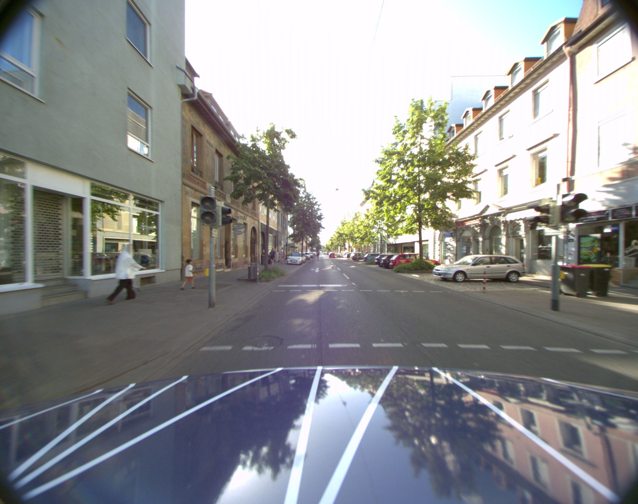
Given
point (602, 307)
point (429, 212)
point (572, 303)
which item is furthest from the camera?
point (429, 212)

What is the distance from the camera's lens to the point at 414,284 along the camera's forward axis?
38.6ft

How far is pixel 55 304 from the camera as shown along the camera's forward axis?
212 inches

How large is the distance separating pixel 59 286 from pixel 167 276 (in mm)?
3300

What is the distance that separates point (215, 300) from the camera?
292 inches

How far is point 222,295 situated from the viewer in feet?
26.8

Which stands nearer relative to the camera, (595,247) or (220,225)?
(220,225)

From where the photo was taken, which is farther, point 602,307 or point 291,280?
point 291,280

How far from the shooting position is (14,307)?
459cm

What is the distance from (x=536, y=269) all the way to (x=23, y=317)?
21.2 meters

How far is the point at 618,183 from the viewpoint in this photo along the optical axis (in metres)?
9.48

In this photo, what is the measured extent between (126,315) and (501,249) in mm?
20931

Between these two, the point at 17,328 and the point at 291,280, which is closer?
the point at 17,328

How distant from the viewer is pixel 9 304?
4.51 meters

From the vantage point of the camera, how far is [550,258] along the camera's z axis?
13.0 metres

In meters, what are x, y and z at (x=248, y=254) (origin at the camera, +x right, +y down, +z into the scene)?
(-6.29, -0.02, 19.64)

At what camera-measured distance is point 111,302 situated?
562 centimetres

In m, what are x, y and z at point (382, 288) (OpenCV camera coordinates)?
(2.86, 1.57, 10.28)

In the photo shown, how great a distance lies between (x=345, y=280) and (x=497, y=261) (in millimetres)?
8430

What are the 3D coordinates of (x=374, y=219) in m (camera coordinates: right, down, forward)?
(6.71, -4.32, 27.43)

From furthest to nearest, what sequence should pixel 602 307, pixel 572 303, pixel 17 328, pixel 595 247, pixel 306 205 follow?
pixel 306 205, pixel 595 247, pixel 572 303, pixel 602 307, pixel 17 328

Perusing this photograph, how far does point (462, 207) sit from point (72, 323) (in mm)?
24341

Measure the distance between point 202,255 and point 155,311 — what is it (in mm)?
6677
